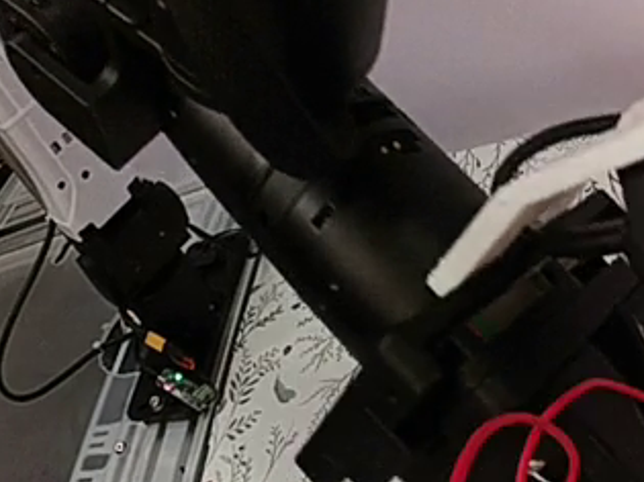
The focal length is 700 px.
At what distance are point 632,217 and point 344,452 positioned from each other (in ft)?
0.270

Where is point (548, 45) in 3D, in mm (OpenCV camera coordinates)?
(202, -179, 593)

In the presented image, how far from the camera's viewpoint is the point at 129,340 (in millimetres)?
627

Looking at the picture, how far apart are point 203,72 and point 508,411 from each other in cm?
9.5

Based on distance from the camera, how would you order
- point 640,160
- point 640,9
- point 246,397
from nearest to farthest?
1. point 640,160
2. point 246,397
3. point 640,9

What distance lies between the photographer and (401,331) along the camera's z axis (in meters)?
0.140

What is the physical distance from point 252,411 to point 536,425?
38.1 cm

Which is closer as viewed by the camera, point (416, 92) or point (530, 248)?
point (530, 248)

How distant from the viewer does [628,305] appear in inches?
6.25

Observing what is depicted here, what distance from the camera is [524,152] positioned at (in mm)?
565

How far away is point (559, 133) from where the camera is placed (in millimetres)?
573

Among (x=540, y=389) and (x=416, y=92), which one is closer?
(x=540, y=389)

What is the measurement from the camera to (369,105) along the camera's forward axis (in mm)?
181

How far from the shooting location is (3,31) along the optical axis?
0.210 metres

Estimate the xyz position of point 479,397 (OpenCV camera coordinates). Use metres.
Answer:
(0.031, 0.031, 0.134)

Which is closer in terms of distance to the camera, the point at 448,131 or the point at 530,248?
the point at 530,248

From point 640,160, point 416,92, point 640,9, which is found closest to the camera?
point 640,160

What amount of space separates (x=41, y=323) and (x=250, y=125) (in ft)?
2.106

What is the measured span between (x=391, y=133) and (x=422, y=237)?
3.1cm

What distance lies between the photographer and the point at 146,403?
1.763ft

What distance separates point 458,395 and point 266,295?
452 millimetres

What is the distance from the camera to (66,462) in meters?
0.542

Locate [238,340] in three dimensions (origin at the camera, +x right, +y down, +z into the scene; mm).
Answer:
(-68, 79, 559)
